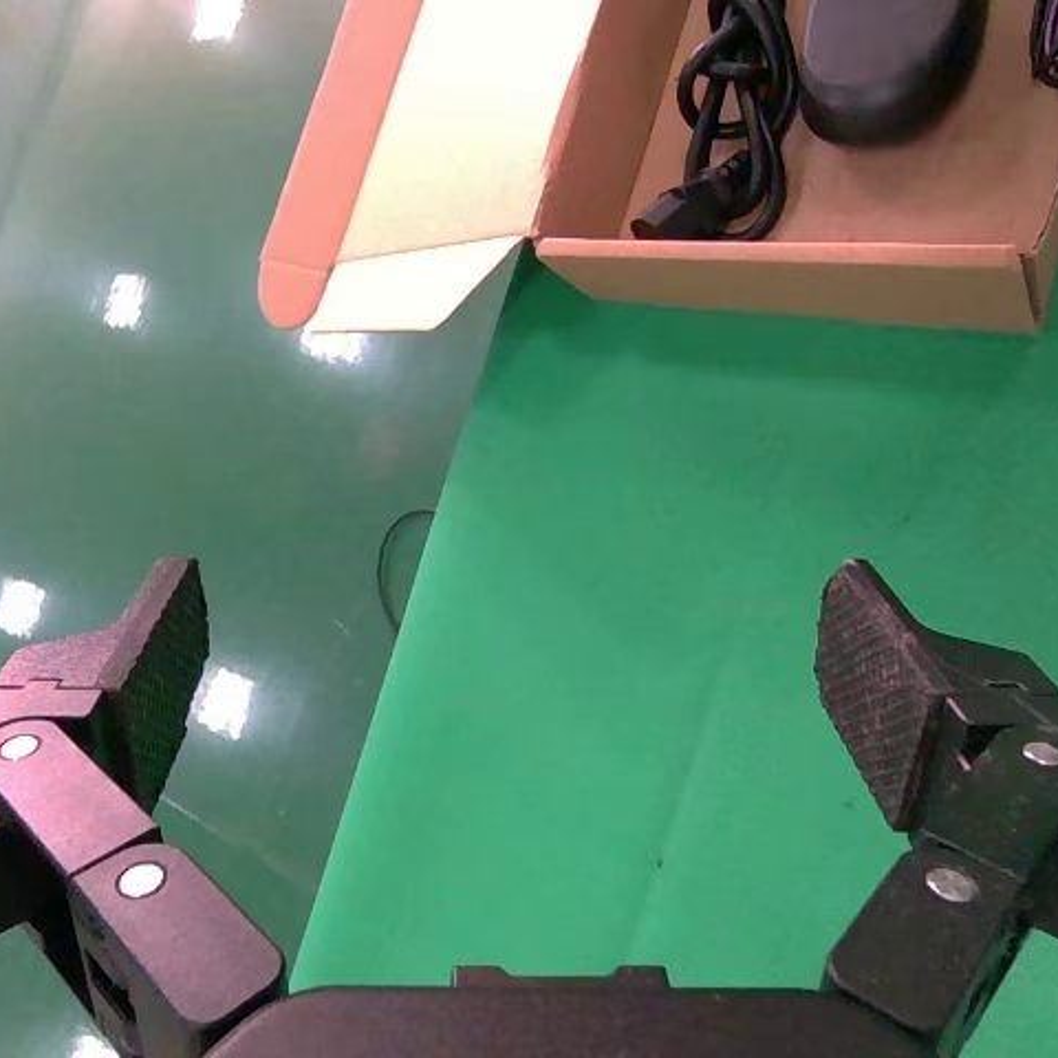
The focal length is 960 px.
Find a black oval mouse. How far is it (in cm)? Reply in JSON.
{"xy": [889, 49], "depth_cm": 33.9}
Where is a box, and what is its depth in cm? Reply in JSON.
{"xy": [494, 133], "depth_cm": 46.5}
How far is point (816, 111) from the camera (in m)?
0.361
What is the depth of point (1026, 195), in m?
0.328
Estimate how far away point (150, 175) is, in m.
0.747
